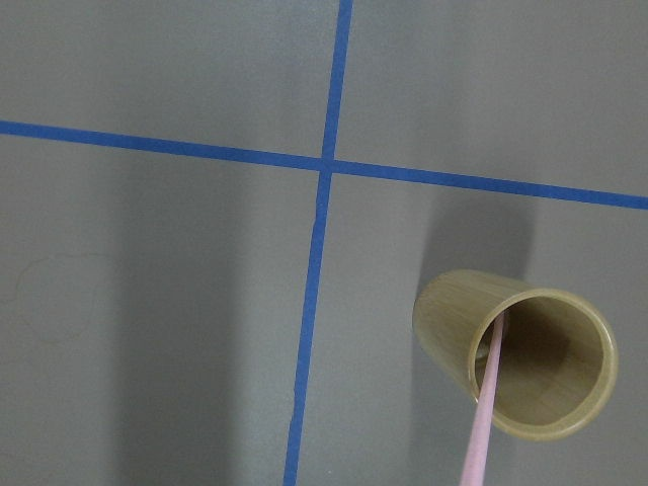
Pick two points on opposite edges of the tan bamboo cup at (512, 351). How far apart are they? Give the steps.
Real span ≈ 7.6 cm
Endpoints: (495, 424), (529, 286)
Span in the image = sqrt((529 - 495)^2 + (424 - 286)^2) = 142 px
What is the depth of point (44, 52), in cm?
35.3
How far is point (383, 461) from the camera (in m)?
0.376
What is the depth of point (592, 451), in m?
0.382
